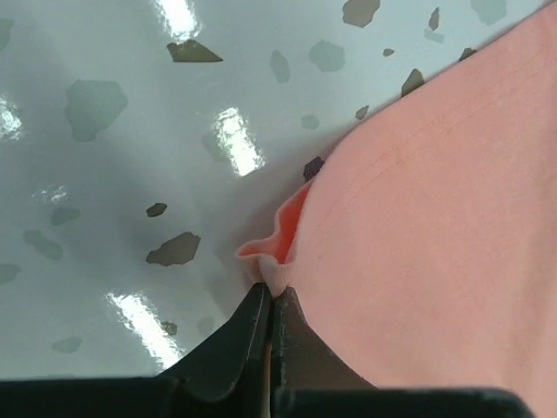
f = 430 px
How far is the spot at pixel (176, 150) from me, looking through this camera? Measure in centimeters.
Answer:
Roughly 15.5 cm.
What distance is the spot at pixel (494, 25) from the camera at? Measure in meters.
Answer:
Somewhere near 0.187 m.
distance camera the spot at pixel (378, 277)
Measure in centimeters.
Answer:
The spot at pixel (378, 277) sits about 19.6 cm away.
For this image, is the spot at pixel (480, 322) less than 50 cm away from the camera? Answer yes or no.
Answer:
yes
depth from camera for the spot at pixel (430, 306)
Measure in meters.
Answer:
The spot at pixel (430, 306) sits about 0.211 m away.
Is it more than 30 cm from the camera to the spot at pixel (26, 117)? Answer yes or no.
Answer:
no
